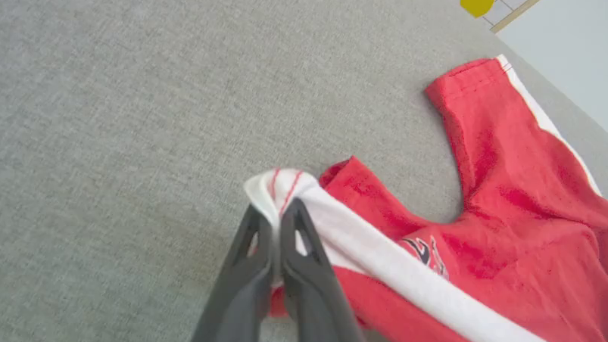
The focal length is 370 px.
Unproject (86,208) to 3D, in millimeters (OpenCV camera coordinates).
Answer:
(-87, 15, 139)

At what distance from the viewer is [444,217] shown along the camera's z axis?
9.54 inches

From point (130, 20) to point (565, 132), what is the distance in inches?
16.20

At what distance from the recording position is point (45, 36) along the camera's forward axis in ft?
0.508

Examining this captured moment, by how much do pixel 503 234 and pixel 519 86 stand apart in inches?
6.27

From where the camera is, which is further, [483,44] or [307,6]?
[483,44]

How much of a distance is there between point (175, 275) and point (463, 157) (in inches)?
8.19

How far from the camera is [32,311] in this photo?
12.0 centimetres

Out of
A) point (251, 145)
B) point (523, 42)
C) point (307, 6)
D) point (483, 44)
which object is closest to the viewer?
point (251, 145)

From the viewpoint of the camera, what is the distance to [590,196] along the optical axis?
12.67 inches

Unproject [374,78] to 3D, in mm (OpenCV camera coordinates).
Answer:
(46, -63, 258)

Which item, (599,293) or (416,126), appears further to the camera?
(599,293)

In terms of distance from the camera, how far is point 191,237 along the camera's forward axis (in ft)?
0.514

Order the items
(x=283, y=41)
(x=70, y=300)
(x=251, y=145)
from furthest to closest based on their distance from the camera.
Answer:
1. (x=283, y=41)
2. (x=251, y=145)
3. (x=70, y=300)

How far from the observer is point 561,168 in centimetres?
32.4

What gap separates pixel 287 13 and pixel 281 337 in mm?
192

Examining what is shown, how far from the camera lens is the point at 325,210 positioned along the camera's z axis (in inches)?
4.80

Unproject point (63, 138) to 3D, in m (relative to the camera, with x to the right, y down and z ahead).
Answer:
(-0.100, -0.014, 0.143)

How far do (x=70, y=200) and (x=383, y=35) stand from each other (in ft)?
0.787

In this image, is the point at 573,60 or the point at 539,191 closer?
the point at 539,191

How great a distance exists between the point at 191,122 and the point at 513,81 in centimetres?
30.0

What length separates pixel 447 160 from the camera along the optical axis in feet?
0.866

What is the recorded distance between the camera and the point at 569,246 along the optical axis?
29.3 cm
